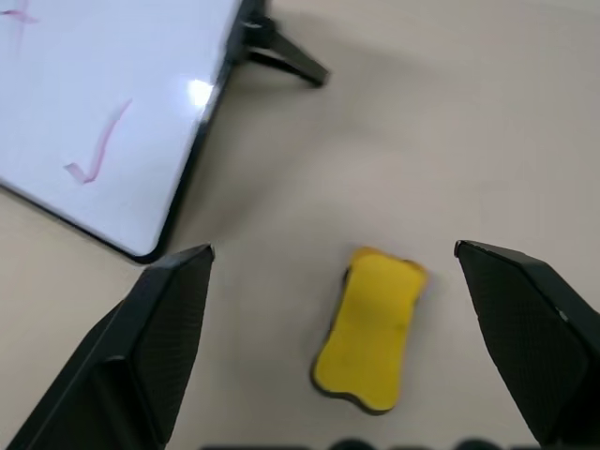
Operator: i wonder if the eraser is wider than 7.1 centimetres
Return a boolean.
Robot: False
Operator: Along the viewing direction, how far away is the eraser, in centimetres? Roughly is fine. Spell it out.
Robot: Sixteen centimetres.
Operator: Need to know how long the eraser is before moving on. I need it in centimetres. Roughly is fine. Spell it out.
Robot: Seven centimetres.
